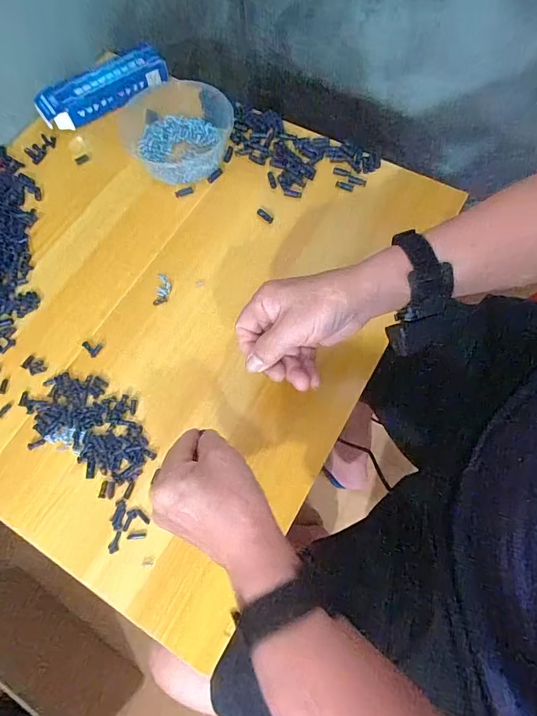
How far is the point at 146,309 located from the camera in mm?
471

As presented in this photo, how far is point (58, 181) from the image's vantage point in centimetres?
54.4

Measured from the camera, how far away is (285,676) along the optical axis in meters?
0.223

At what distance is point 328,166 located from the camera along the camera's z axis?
1.753 ft

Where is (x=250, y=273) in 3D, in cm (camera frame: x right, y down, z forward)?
(-2.2, -10.1, 49.0)

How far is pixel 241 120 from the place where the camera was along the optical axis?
55.1 centimetres

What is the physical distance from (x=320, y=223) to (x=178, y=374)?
0.841 feet

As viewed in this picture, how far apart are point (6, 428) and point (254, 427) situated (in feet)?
0.862

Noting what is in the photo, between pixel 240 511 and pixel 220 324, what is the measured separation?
24.3 cm

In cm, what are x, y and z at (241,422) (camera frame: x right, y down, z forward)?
(-2.8, 6.7, 42.3)

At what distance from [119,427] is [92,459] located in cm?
4.0

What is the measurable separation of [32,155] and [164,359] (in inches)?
14.23

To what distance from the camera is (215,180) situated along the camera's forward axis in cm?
52.6

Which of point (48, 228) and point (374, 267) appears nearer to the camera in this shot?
point (374, 267)

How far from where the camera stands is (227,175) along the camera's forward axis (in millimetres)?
527

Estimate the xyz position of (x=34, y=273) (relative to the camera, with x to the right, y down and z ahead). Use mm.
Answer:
(-283, -103, 494)

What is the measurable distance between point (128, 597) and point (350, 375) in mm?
300

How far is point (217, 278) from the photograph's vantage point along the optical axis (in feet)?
1.589

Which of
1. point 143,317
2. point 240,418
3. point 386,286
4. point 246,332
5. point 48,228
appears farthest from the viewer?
point 48,228

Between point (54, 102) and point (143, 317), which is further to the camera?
point (54, 102)

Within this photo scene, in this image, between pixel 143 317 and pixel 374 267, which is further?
pixel 143 317

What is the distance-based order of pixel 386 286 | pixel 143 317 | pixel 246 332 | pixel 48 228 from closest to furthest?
pixel 386 286
pixel 246 332
pixel 143 317
pixel 48 228

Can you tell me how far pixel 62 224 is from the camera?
520 mm
